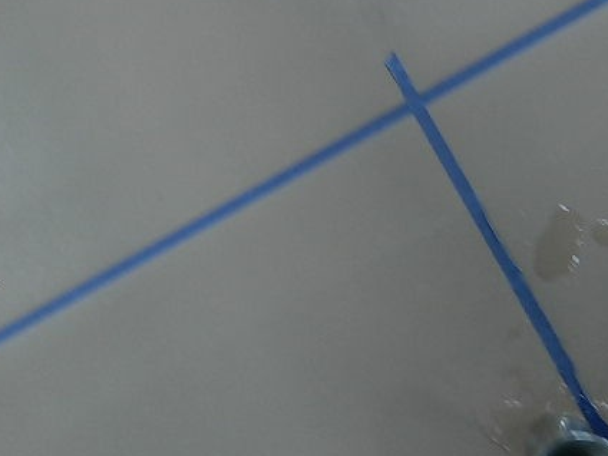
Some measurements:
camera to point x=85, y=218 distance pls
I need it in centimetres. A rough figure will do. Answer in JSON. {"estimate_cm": 51}
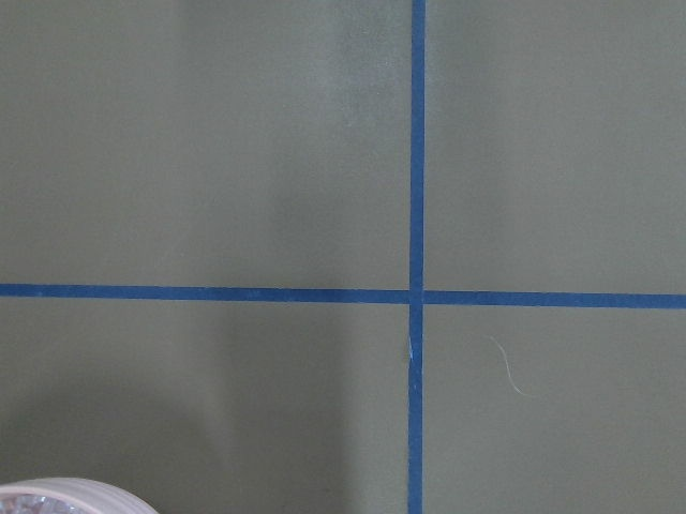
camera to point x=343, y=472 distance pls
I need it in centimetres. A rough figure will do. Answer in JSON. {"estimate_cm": 36}
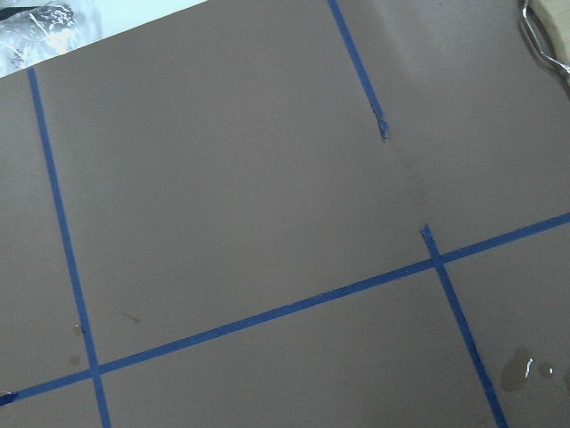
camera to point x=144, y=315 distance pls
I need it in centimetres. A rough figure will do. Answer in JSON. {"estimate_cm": 47}
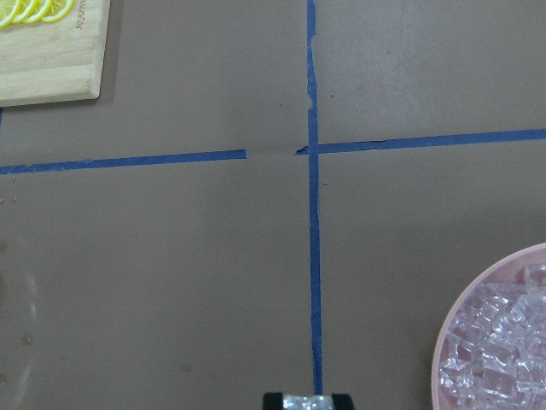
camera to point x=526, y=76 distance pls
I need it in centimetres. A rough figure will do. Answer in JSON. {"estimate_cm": 39}
